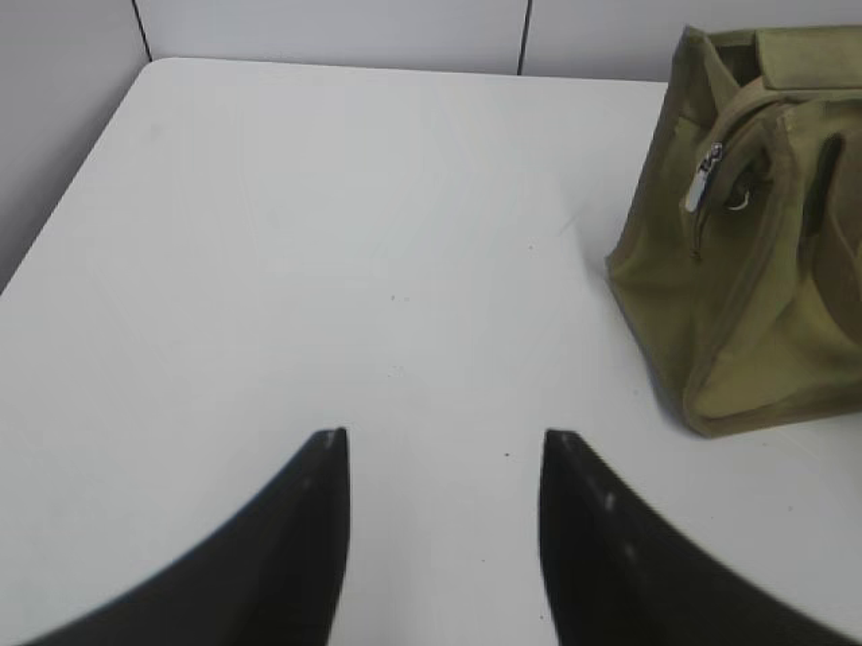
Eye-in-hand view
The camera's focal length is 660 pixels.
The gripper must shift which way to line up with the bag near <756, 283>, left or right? Right
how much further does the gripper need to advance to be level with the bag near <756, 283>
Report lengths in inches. 8.6 inches
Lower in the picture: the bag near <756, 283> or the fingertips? The fingertips
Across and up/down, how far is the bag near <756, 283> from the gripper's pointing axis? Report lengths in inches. 6.3 inches to the right and 1.6 inches down
